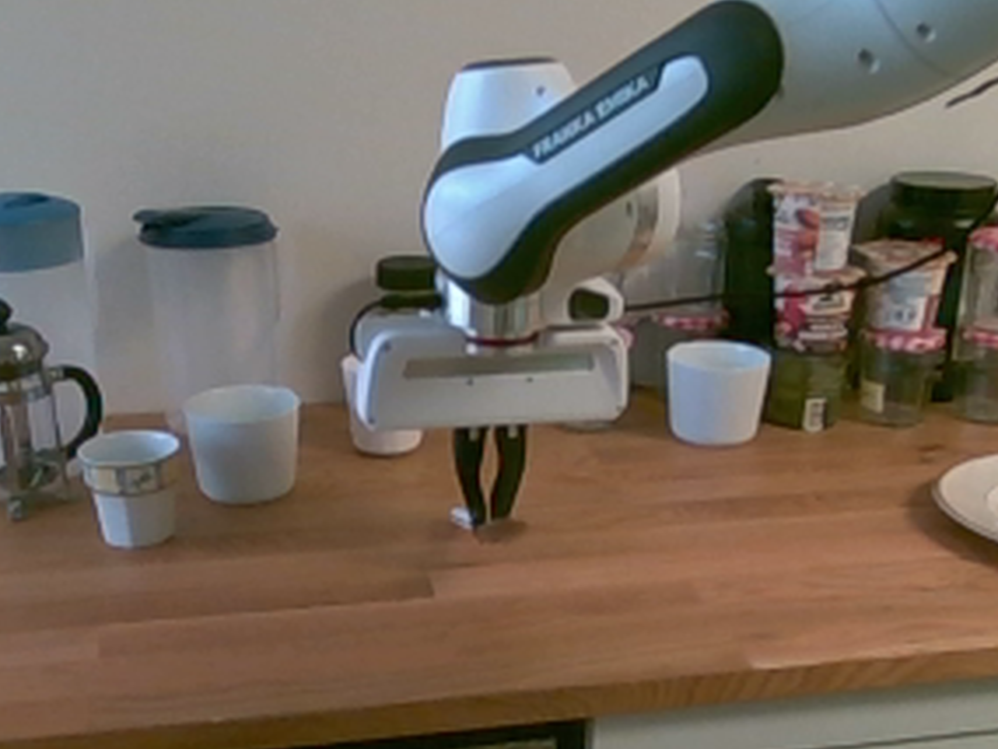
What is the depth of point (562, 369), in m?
1.030
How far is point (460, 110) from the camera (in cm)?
92.7
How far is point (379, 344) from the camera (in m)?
0.990
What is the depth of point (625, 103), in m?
0.751
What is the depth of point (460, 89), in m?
0.929
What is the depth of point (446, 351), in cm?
100.3
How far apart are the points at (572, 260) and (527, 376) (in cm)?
17.8
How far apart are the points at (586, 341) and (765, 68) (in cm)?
32.2
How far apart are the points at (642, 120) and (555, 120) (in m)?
0.057
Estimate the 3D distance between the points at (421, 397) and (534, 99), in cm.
22.1
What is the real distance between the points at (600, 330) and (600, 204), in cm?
23.1
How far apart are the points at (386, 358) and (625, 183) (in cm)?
27.4
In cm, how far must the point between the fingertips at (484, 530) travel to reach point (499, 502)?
3.2
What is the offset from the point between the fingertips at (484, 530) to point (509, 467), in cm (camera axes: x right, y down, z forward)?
1.8, -4.7, -3.3
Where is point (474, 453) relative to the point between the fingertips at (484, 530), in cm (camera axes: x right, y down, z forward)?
-0.9, -5.6, -4.4
